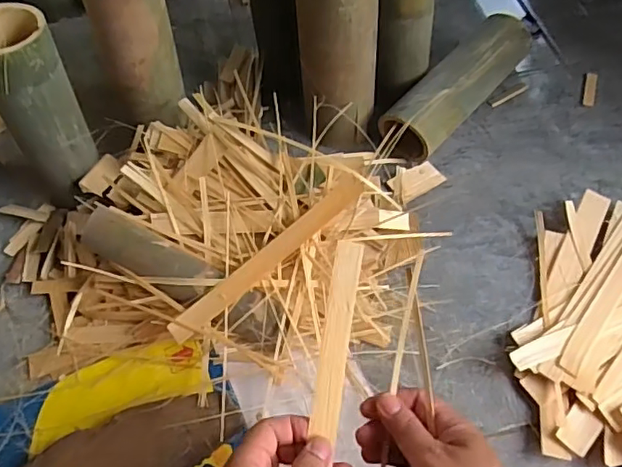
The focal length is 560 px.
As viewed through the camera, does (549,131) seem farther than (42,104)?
Yes

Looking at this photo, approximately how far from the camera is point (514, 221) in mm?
749

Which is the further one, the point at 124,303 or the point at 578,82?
the point at 578,82

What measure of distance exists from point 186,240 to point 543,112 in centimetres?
56.7

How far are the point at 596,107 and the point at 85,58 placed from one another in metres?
0.86

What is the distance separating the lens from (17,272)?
720 millimetres

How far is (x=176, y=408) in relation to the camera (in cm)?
59.6

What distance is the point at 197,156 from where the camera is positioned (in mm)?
686

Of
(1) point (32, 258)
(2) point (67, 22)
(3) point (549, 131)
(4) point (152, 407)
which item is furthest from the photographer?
(2) point (67, 22)

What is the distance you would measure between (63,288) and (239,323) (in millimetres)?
242

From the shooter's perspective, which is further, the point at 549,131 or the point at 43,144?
the point at 549,131

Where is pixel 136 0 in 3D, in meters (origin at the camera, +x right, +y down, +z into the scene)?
(-0.196, -0.261, 0.612)

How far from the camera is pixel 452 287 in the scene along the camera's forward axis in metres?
0.69

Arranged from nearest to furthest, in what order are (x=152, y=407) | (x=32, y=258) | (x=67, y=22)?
(x=152, y=407), (x=32, y=258), (x=67, y=22)

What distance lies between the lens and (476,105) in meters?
0.82

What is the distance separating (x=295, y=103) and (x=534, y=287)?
15.93 inches

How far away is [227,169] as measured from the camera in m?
0.68

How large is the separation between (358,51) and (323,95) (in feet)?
0.24

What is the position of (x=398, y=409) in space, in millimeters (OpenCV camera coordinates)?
(65, 132, 429)

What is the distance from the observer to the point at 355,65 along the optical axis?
70.9cm

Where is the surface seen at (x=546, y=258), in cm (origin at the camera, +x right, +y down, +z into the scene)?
(29.3, 3.0, 70.9)

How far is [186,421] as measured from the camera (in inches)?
23.22

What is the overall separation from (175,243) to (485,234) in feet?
1.31
